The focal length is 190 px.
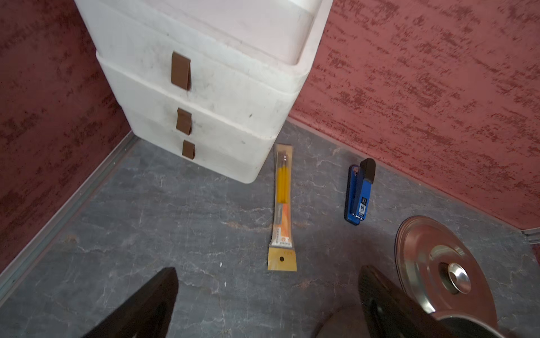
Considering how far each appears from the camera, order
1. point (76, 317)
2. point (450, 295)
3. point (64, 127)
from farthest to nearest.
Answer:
point (450, 295) > point (64, 127) > point (76, 317)

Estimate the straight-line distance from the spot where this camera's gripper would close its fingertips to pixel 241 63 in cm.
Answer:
18.7

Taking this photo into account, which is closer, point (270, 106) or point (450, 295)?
point (270, 106)

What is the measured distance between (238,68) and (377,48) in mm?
317

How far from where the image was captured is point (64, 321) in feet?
0.793

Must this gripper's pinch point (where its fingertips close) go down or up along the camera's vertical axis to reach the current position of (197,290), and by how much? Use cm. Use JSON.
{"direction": "down", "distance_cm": 13.0}

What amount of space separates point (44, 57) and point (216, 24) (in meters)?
0.221

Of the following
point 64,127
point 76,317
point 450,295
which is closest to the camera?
point 76,317

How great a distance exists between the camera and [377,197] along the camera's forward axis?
49.3cm

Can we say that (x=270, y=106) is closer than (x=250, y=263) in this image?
Yes

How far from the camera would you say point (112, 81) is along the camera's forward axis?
27.5 cm

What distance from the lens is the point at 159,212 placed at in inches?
12.98

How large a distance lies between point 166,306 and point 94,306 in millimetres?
278

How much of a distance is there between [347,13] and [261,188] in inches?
13.62

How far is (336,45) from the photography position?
38.5 centimetres

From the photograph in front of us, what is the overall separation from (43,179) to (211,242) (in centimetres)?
26.5

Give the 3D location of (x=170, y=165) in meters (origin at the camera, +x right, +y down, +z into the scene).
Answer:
(-0.191, -0.003, 0.372)

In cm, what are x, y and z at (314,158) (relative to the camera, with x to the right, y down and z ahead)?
(11.9, -2.2, 49.0)

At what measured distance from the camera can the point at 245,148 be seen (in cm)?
30.2

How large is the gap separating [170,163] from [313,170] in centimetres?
32.1

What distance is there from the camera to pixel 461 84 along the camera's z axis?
37.4 centimetres

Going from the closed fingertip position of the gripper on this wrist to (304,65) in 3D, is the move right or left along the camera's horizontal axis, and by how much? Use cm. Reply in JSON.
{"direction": "right", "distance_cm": 3.9}

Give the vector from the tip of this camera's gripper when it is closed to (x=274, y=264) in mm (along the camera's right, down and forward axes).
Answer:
(11, 110, 241)

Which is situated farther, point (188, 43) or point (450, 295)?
point (450, 295)

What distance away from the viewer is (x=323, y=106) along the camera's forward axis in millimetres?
503

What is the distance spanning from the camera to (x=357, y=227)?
1.423ft

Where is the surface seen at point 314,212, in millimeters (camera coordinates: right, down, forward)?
(103, 94, 419)
